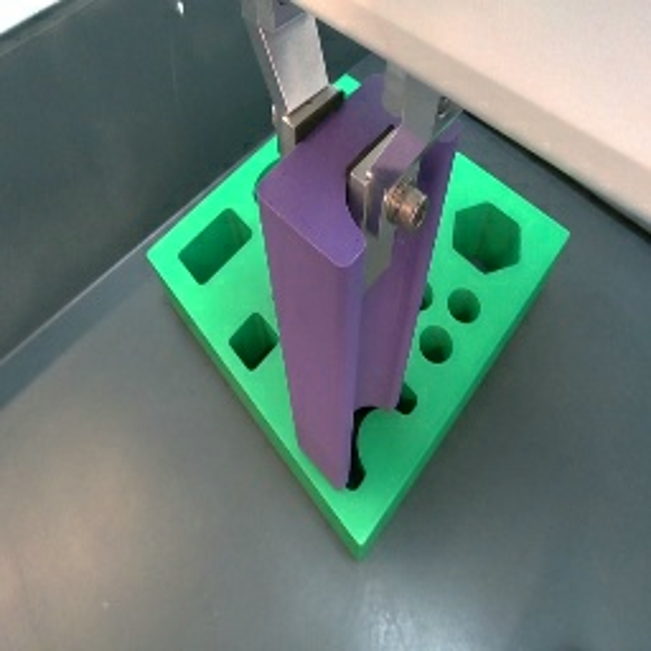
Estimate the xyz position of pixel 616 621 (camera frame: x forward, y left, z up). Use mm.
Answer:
(234, -177, -132)

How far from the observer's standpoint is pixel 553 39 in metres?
0.06

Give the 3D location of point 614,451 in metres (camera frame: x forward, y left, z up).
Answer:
(0.272, -0.205, -0.066)

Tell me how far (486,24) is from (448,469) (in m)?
0.25

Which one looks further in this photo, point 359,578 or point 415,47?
point 359,578

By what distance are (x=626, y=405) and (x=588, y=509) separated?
0.233 feet

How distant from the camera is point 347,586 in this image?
251 millimetres

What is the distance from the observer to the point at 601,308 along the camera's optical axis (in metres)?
0.32

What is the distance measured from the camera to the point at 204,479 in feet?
0.93

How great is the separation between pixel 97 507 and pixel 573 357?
1.191 feet

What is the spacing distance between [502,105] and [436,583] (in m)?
0.24

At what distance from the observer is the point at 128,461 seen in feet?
0.96

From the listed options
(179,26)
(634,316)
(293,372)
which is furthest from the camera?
(179,26)

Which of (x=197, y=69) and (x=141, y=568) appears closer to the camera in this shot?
(x=141, y=568)

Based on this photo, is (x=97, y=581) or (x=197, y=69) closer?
(x=97, y=581)

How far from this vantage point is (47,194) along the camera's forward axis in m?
0.32

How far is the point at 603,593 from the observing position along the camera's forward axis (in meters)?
0.24

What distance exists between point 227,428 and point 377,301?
170mm

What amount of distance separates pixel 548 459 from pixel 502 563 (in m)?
0.07

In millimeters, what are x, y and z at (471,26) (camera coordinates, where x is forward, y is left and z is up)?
(67, -26, 38)

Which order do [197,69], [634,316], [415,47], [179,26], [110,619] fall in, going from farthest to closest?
1. [197,69]
2. [179,26]
3. [634,316]
4. [110,619]
5. [415,47]

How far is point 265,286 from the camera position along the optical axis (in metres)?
0.29

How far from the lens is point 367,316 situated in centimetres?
17.8
